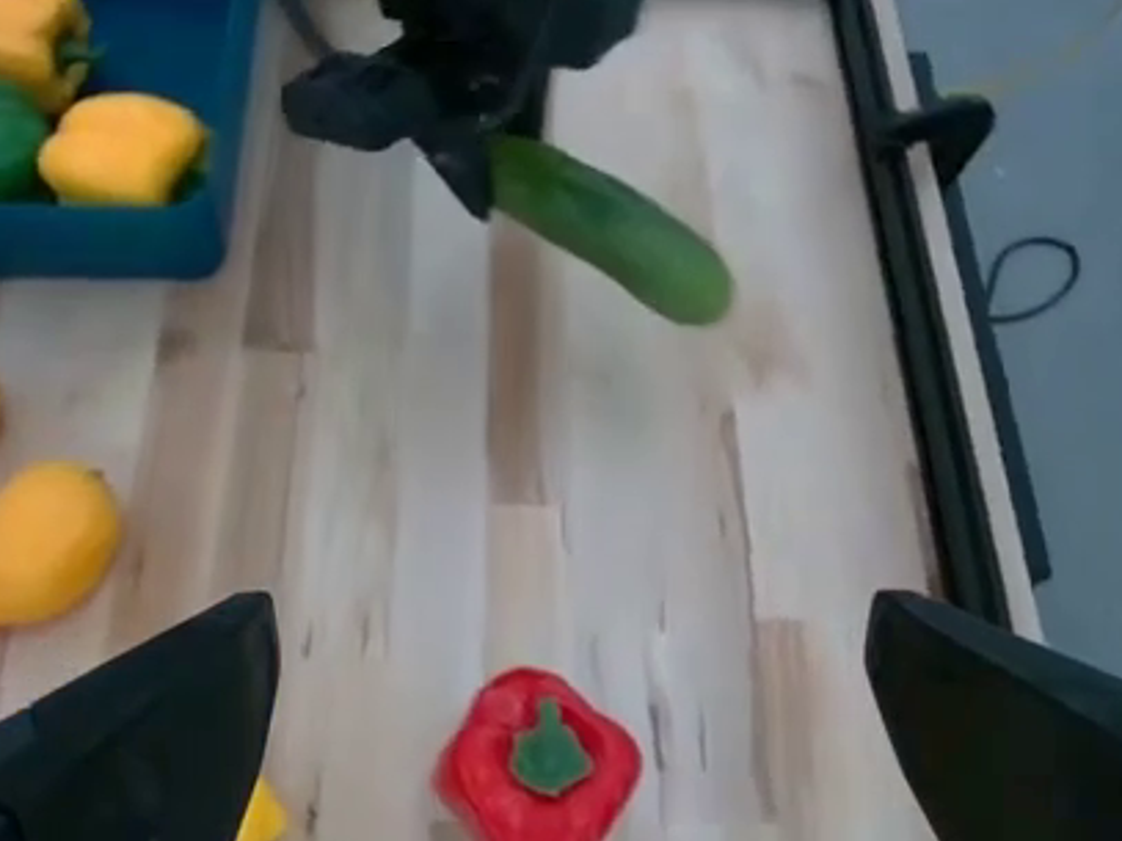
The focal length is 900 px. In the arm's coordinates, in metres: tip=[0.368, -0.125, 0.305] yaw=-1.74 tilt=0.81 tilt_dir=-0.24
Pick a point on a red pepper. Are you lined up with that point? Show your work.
Red pepper: at (544, 767)
Going straight down, the gripper lands at: (476, 815)
Error right in the image ≈ 0.025 m
Error up in the image ≈ 0.016 m
Image right, in the arm's axes = (cos(yaw), sin(yaw)) = (cos(-1.74), sin(-1.74)) = (-0.168, -0.986)
Image up, in the arm's axes = (-sin(yaw), cos(yaw)) = (0.986, -0.168)
Move = error right × image right + error up × image up = 0.025 × (-0.168, -0.986) + 0.016 × (0.986, -0.168) = (0.012, -0.027) m
Goal = tip + move = (0.368, -0.125) + (0.012, -0.027) = (0.380, -0.152) m
Length of the move = √(0.012² + (-0.027)²) = 0.030 m
Lined up (within 0.02 m)? 0.030 ≥ 0.02, so no
